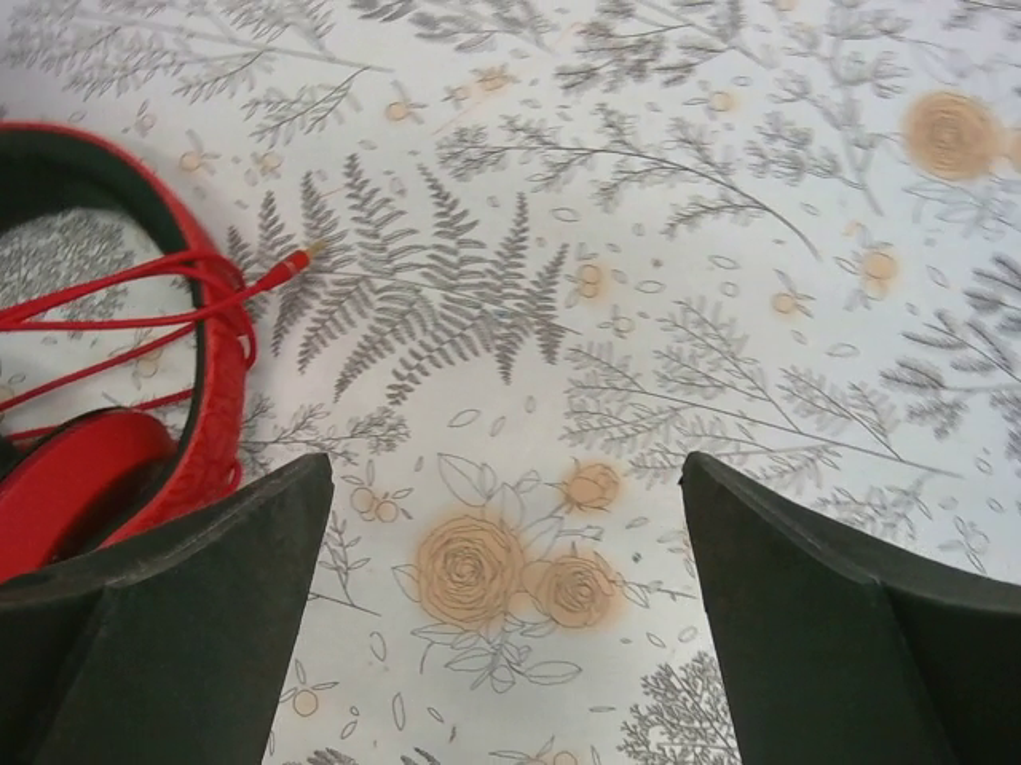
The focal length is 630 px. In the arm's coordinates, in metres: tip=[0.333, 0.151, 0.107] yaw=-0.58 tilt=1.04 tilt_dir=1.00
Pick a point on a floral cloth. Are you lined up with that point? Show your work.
Floral cloth: pixel (629, 235)
Spot straight below the gripper: (510, 479)
Error right in the image ≈ 0.047 m
Error up in the image ≈ 0.099 m
Image right, in the arm's axes = (cos(yaw), sin(yaw)) = (cos(-0.58), sin(-0.58)) = (0.836, -0.548)
Image up, in the arm's axes = (-sin(yaw), cos(yaw)) = (0.548, 0.836)
Move = error right × image right + error up × image up = 0.047 × (0.836, -0.548) + 0.099 × (0.548, 0.836) = (0.094, 0.057) m
New position = tip + move = (0.333, 0.151) + (0.094, 0.057) = (0.427, 0.208) m
Distance to move = √(0.094² + 0.057²) = 0.110 m
Lined up (within 0.02 m)? 0.110 ≥ 0.02, so no
